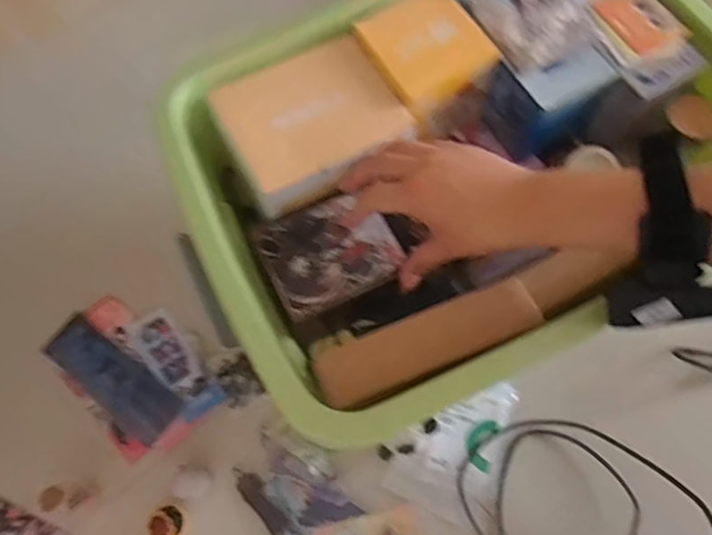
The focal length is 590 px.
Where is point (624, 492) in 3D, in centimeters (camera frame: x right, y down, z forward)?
(27.2, 22.7, 60.2)

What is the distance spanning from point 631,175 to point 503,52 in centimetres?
19.1

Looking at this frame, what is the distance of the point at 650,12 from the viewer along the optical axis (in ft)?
1.675

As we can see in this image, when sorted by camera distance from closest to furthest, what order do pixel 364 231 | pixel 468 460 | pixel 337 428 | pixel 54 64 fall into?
pixel 337 428 → pixel 364 231 → pixel 468 460 → pixel 54 64

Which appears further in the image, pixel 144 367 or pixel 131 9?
pixel 131 9

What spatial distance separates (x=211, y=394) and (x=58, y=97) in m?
0.574

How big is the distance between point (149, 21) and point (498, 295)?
79.3 cm

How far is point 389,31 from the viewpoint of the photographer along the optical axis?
484 millimetres

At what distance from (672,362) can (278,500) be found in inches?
17.69

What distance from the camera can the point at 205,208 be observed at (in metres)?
0.438

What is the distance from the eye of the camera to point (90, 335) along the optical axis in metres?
0.667

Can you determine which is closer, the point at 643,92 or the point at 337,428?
the point at 337,428

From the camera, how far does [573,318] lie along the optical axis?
1.294ft

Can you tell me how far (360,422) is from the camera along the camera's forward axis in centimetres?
38.1

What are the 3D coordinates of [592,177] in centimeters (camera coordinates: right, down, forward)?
(14.6, -5.5, 36.5)

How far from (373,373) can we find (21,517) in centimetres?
44.8

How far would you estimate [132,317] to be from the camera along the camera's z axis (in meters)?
0.685

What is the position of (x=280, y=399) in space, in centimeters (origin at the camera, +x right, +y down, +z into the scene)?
(-4.9, 8.5, 37.7)

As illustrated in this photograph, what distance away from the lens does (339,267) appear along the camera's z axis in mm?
462

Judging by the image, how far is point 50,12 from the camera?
0.847 m

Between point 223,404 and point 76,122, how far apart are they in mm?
574

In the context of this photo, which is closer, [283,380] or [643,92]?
[283,380]

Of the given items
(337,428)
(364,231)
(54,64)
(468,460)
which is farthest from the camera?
(54,64)
